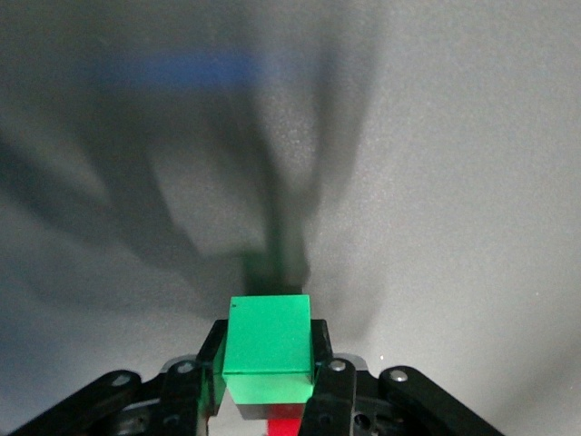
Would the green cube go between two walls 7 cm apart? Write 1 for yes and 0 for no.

1

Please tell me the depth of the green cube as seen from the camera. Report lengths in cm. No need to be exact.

14

